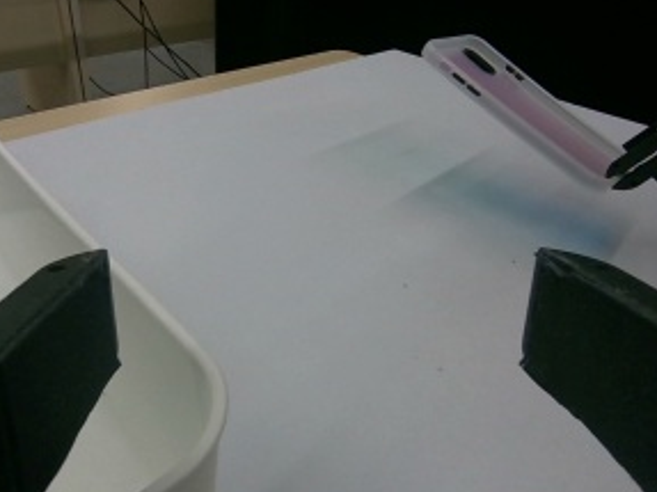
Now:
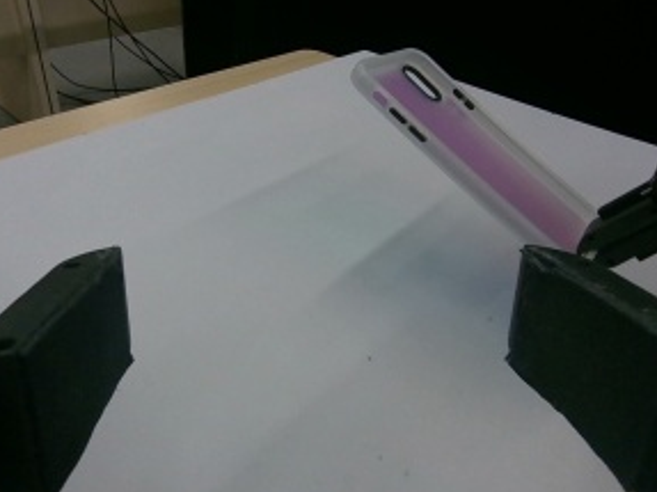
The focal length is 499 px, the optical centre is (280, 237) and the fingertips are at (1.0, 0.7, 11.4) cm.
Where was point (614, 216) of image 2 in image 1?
[635, 146]
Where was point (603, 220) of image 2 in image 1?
[626, 151]
